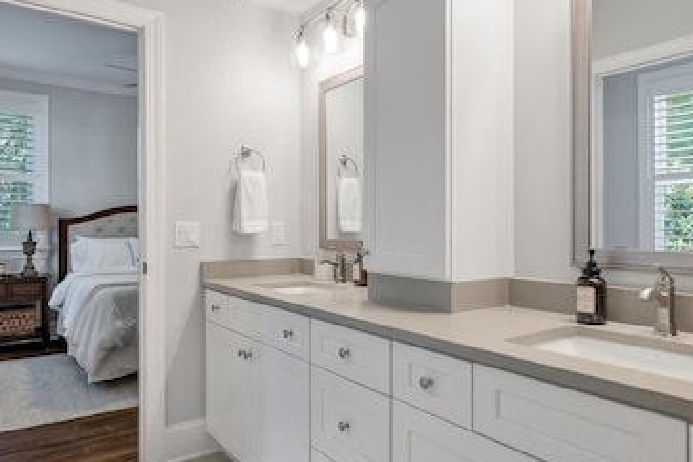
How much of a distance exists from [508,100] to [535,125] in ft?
0.45

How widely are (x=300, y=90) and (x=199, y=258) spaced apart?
3.67ft

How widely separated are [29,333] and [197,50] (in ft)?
12.4

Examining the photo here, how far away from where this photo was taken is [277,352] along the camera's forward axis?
6.86 ft

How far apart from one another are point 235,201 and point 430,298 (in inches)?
56.6

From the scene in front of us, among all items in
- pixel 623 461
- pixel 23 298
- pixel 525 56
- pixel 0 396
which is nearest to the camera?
pixel 623 461

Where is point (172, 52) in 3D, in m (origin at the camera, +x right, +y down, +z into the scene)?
(-0.86, -0.89, 2.72)

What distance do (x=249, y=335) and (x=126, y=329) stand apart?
6.86 feet

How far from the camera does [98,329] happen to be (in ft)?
12.9

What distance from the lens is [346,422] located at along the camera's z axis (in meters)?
1.69

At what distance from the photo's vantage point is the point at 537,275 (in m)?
1.77

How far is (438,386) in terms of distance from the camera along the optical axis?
4.43 feet

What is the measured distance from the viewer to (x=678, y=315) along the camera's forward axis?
136 centimetres

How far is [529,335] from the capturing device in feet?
4.54

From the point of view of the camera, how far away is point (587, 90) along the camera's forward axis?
5.24 feet

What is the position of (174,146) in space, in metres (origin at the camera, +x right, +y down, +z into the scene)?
(-0.85, -0.43, 2.73)

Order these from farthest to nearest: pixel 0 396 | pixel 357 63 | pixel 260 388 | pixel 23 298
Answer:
1. pixel 23 298
2. pixel 0 396
3. pixel 357 63
4. pixel 260 388

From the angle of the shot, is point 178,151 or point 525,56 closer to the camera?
point 525,56

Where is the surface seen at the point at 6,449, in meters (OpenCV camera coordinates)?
(-1.75, 1.13, 2.93)

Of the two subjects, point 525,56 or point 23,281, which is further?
point 23,281

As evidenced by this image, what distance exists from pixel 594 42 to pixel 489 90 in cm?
35

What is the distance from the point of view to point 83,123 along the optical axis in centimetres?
597

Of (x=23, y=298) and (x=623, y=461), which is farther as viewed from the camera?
(x=23, y=298)
